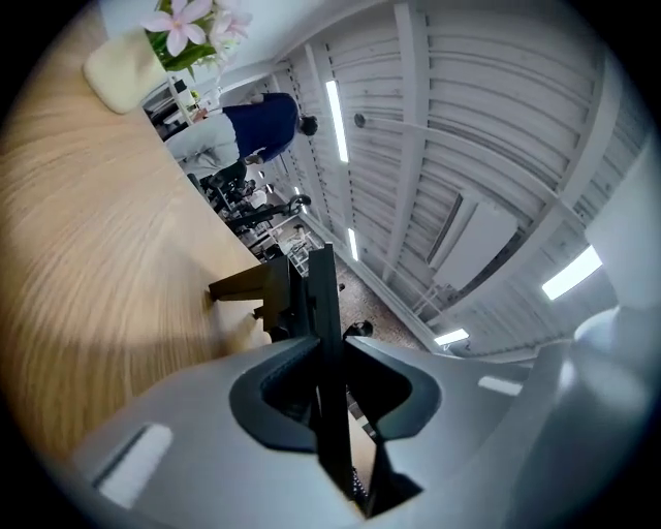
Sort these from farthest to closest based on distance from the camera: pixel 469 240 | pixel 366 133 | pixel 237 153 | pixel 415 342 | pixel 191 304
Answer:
1. pixel 415 342
2. pixel 366 133
3. pixel 469 240
4. pixel 237 153
5. pixel 191 304

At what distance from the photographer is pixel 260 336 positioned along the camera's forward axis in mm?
200

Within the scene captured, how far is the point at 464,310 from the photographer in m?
2.347

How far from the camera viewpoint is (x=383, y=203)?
2.869 m

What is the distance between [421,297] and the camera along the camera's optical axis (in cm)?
310.2

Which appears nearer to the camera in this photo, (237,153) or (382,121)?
(237,153)

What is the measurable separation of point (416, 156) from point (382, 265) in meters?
2.842

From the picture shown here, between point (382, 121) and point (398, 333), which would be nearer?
point (382, 121)

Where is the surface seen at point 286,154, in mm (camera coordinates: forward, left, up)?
(4314, 1376, 3447)

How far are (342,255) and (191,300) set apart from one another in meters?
4.923

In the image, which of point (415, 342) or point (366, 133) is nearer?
point (366, 133)

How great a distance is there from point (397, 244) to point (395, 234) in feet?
1.019

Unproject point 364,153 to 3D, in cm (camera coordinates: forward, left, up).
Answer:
(247.3, -62.8, 198.5)

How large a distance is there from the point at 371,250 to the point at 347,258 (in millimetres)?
1001

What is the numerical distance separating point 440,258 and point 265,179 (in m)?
5.449

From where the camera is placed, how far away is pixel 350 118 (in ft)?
7.009

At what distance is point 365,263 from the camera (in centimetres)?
474.7

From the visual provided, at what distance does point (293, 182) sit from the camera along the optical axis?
4.919 meters

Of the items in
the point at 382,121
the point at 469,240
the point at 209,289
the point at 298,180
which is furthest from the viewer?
the point at 298,180

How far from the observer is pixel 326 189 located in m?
4.438

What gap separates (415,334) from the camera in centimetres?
348.1

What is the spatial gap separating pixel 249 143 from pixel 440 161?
6.827 ft

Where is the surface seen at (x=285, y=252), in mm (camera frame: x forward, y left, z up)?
(3839, 1112, 236)
